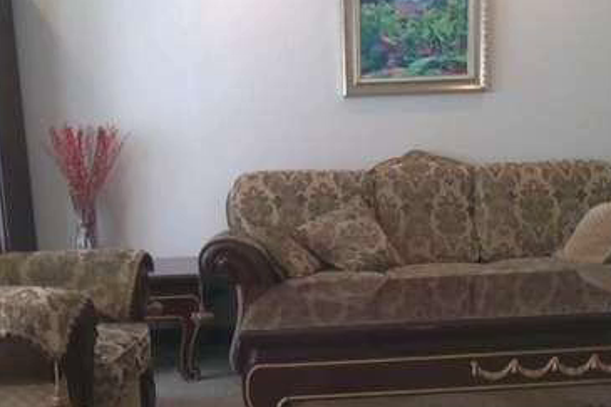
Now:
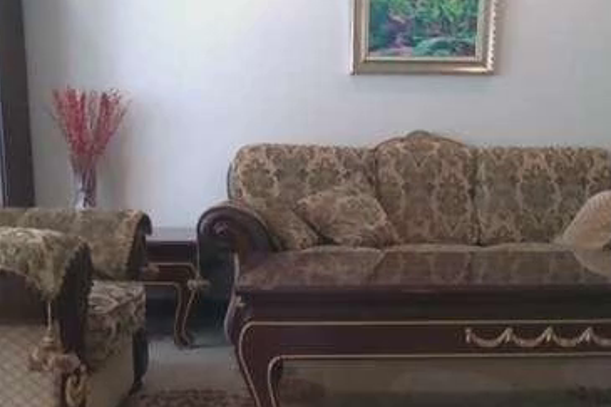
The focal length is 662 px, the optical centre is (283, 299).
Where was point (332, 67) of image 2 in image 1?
[325, 91]
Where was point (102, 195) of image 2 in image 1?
[103, 228]
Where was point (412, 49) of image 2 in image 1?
[404, 70]
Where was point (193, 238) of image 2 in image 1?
[195, 271]
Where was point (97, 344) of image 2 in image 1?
[105, 393]
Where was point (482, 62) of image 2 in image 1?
[475, 79]
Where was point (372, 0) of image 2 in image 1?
[362, 24]
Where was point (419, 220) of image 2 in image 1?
[419, 240]
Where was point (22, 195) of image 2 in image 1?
[23, 232]
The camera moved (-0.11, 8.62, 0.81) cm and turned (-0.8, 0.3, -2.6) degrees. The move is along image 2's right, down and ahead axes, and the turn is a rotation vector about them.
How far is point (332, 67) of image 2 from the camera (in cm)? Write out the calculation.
Match in image 1: (325, 91)
Lens distortion: small
Corrected for the turn = (325, 91) rotated by (0.8, -0.3, 2.6) degrees = (331, 83)
Disparity in y = 83 − 67 = 16 px
Pixels from centre = 83 − 299 = -216 px
Depth = (focal length × move down − pixels from centre × move ahead) / disparity = (662 × 8.62 − (-216) × 0.81) / 16 = (5706.44 − (-174.96)) / 16 = 5881.4 / 16 = 367.6 cm
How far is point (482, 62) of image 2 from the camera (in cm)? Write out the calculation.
Match in image 1: (475, 79)
Lens distortion: small
Corrected for the turn = (475, 79) rotated by (0.8, -0.3, 2.6) degrees = (482, 78)
Disparity in y = 78 − 62 = 16 px
Pixels from centre = 78 − 299 = -221 px
Depth = (focal length × move down − pixels from centre × move ahead) / disparity = (662 × 8.62 − (-221) × 0.81) / 16 = (5706.44 − (-179.01)) / 16 = 5885.45 / 16 = 367.8 cm
